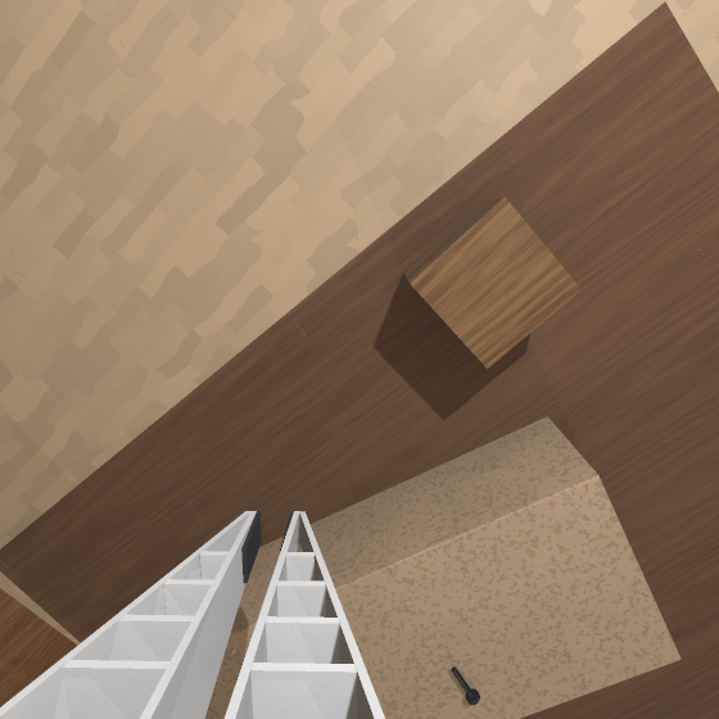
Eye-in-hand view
How far does the camera sit from the box at column 482, row 586, in centimeters? No need to be exact. Return JSON.
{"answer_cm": 26}

How far does the camera sit from the bolt at column 470, row 692, in centimeters? No need to be exact. Return JSON.
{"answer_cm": 27}

How far does the camera sit from the cube at column 491, row 279, in centimeters? No need to be exact. Return JSON.
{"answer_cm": 24}

How far does the camera sit from the point at column 135, row 476, in centimeters? No need to be exact. Return JSON.
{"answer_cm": 33}

